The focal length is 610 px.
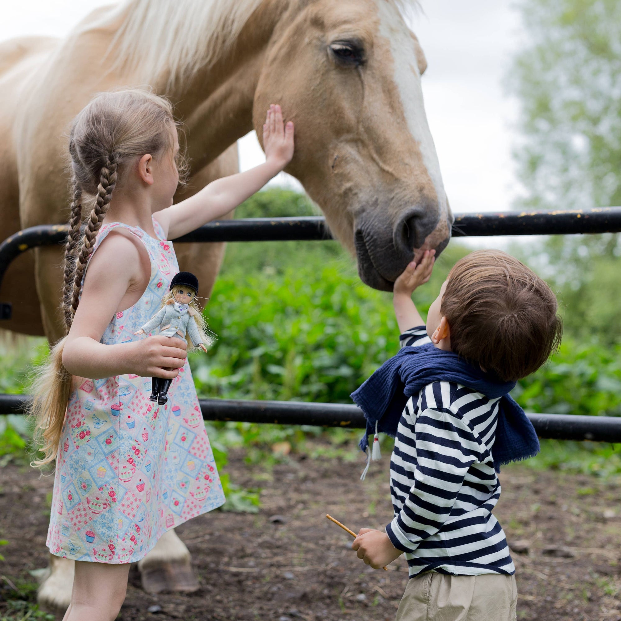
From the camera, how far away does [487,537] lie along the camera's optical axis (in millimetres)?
1162

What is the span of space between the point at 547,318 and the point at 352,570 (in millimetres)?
1568

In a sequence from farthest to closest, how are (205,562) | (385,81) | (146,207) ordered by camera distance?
(205,562), (385,81), (146,207)

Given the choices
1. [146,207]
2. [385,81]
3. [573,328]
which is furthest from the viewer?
[573,328]

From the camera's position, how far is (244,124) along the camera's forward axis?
209cm

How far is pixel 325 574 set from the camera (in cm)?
228

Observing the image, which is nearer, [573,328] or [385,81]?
[385,81]

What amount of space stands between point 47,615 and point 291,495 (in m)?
1.59

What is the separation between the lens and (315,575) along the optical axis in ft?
7.47

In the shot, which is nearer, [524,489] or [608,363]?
[524,489]

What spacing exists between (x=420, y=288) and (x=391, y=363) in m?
6.97

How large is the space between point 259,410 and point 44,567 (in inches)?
48.1

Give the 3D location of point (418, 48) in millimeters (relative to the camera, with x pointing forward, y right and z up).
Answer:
(1859, 330, 799)

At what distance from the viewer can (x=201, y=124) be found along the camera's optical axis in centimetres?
211

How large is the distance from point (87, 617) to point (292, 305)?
472 centimetres

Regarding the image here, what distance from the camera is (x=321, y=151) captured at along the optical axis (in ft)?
5.90

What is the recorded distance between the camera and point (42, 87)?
2.27 m

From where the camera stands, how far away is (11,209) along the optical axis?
253cm

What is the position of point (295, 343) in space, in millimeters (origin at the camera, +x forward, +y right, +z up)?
(4902, -124, -264)

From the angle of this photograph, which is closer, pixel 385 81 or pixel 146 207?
pixel 146 207

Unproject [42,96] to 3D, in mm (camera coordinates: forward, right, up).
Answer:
(2244, -989, 790)

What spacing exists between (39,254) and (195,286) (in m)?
1.35

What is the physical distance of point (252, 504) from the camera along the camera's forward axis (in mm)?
3107
